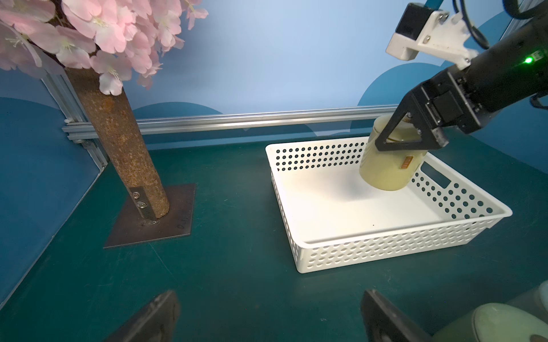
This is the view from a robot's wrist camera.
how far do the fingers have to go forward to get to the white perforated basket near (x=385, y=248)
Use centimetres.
15.1 centimetres

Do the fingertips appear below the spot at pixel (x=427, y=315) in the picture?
no

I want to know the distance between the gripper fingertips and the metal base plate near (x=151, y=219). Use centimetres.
33.1 centimetres

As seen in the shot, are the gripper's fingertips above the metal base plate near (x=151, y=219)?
no

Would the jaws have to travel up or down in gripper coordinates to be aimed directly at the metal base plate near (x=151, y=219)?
down

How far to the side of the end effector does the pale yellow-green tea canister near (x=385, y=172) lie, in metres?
0.169 metres to the right

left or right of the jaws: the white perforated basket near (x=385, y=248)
right

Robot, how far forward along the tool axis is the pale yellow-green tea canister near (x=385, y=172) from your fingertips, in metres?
0.197 metres

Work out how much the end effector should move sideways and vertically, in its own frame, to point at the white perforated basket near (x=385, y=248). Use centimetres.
16.9 centimetres to the right, 11.7 centimetres down

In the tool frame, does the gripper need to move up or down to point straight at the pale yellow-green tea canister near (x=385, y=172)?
down

